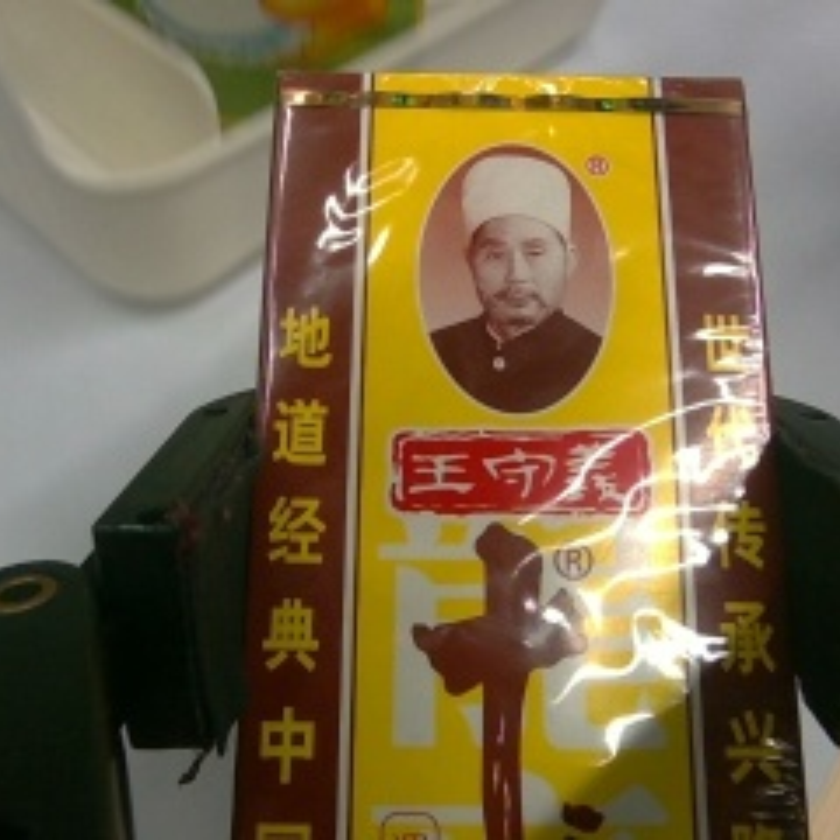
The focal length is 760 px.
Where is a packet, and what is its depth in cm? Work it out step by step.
Pixel: (519, 645)
Edges: (267, 456), (768, 456)
Size in the image = 768 - 267 = 501 px
Physical size: about 5.1 cm
Distance from the camera = focal length * physical size / size in the image = 760 * 5.1 / 501 = 7.7 cm
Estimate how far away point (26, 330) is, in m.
0.194
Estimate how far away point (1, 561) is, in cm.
16.4
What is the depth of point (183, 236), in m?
0.177
